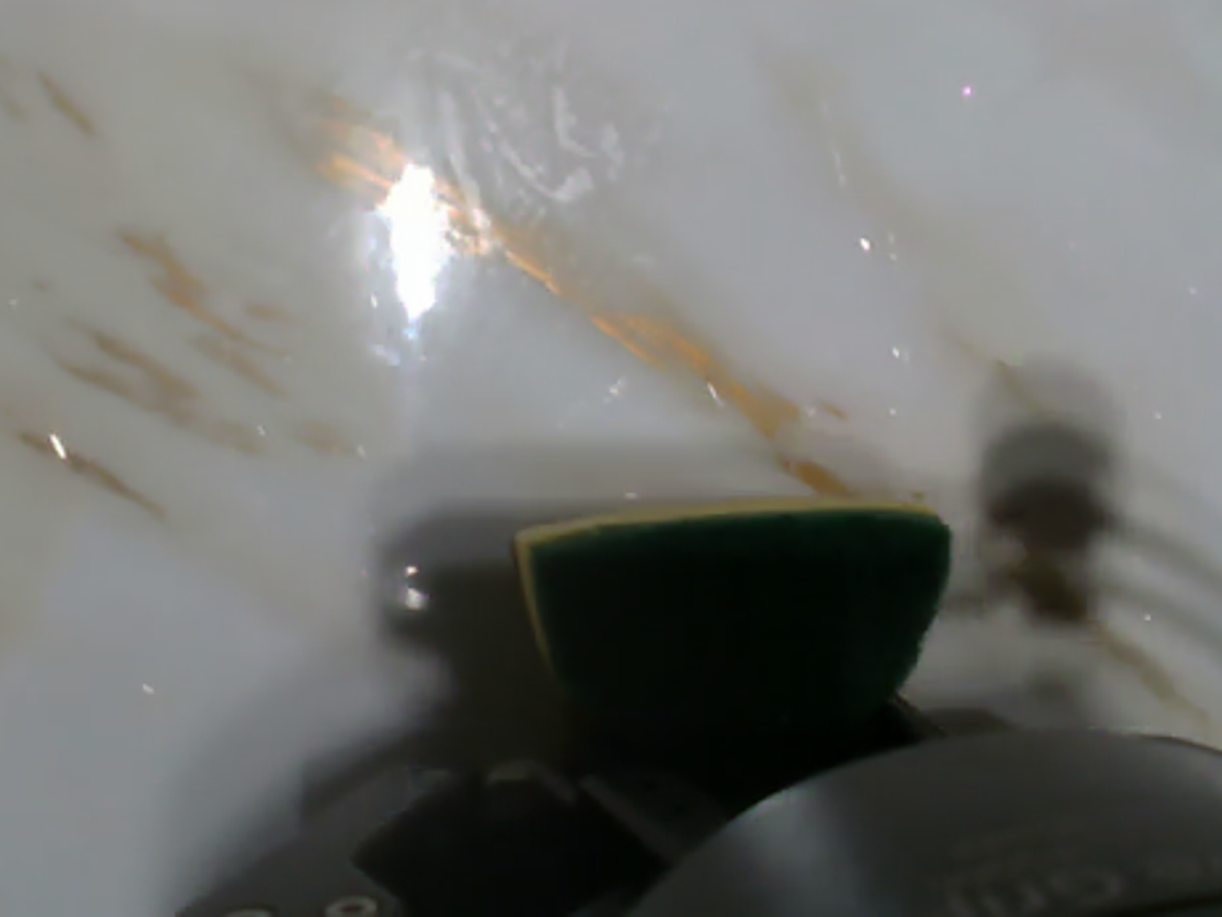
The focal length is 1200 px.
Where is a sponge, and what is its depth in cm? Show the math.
Pixel: (730, 616)
Edges: (730, 505), (743, 736)
Size in the image = √((743 − 730)² + (736 − 505)²) = 231 px
Physical size ≈ 3.0 cm
Depth = focal length × physical size / size in the image = 1200 × 3.0 / 231 = 15.6 cm
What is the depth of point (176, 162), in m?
0.216
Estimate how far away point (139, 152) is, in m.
0.216
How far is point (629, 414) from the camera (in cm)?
22.3
